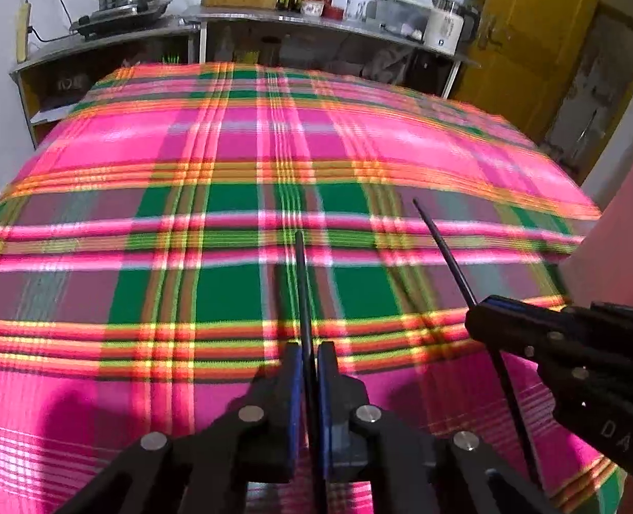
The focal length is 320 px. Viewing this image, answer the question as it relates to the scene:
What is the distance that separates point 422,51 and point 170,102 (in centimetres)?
149.9

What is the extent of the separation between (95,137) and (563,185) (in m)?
0.61

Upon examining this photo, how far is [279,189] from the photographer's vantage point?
0.22 m

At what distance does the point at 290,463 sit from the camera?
0.213 feet

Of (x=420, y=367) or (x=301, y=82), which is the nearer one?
(x=420, y=367)

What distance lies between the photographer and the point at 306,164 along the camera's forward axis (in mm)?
243

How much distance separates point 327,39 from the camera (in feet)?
3.90

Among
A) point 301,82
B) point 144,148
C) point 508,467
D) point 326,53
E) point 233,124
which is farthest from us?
point 326,53

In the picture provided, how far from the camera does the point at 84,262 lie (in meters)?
0.15

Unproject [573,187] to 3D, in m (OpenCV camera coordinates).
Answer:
(0.418, -0.117, 0.379)

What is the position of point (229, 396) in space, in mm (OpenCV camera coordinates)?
(-38, 61, 125)

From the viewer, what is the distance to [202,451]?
6.1 cm

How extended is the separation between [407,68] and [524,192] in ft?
4.61

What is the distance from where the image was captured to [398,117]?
1.162 feet

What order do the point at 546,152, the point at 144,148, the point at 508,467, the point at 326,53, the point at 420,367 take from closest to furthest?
the point at 508,467 < the point at 420,367 < the point at 144,148 < the point at 326,53 < the point at 546,152

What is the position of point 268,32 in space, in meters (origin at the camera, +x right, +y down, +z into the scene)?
(-0.195, -0.970, 1.102)

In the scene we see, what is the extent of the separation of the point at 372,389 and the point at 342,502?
0.06 metres

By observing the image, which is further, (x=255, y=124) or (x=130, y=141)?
(x=255, y=124)

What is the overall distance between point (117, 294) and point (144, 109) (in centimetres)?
24.5

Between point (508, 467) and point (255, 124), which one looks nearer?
point (508, 467)

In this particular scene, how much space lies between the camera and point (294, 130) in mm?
276

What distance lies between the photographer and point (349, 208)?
217 millimetres

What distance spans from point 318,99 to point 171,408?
35.2 centimetres
